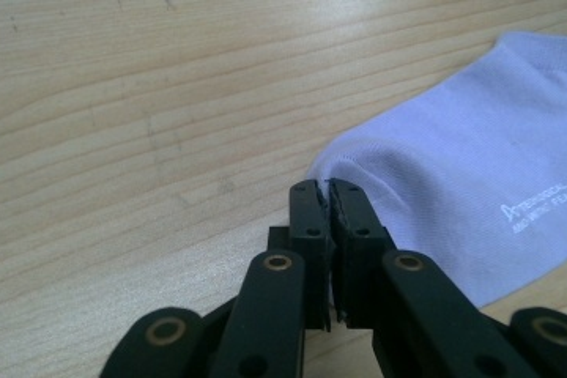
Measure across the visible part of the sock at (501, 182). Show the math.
Real span ≈ 8.2 cm
Edges: (441, 84), (553, 266)
Span in the image = sqrt((553 - 441)^2 + (266 - 84)^2) = 214 px
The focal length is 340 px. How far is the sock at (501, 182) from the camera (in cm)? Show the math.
Depth = focal length * real span / span in the image = 340 * 8.2 / 214 = 13.0 cm
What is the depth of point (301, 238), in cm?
7.6
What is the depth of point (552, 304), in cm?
10.8
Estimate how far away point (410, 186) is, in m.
0.108
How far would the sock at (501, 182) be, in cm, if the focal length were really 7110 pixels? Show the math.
Depth = focal length * real span / span in the image = 7110 * 8.2 / 214 = 272.4 cm
